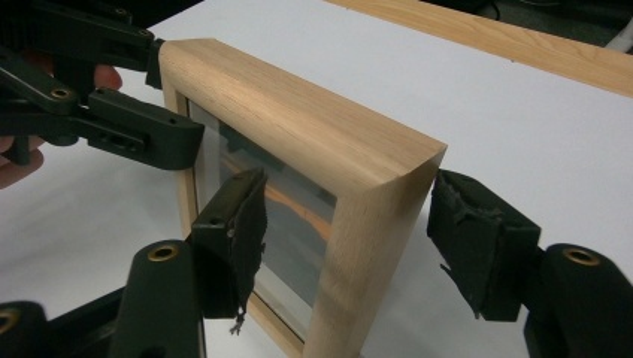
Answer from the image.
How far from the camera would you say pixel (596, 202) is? 19.6 cm
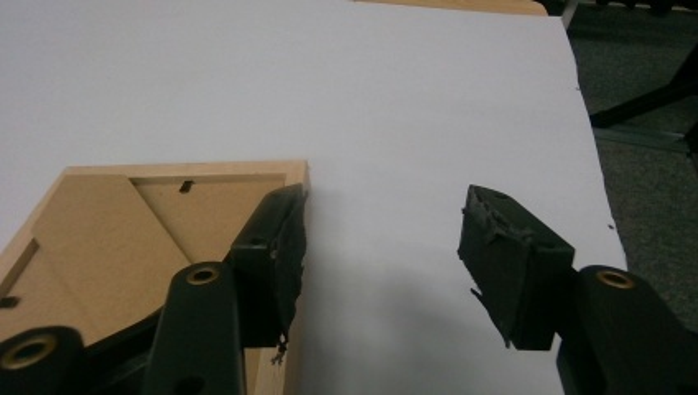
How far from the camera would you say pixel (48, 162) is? 22.5 cm
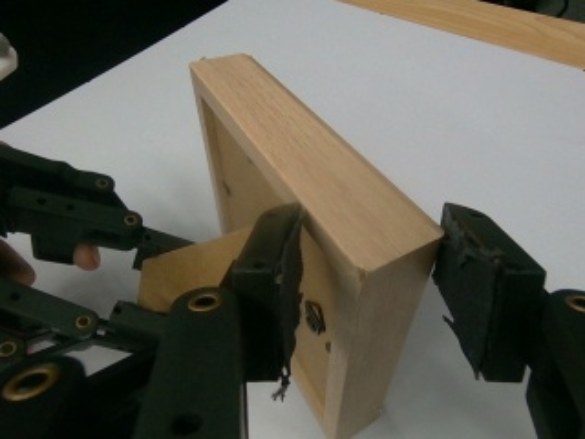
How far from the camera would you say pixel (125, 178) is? 33.0 cm
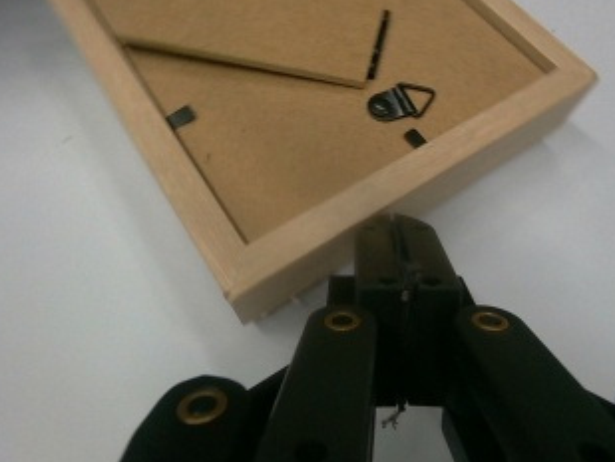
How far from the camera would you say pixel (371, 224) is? 8.9 cm
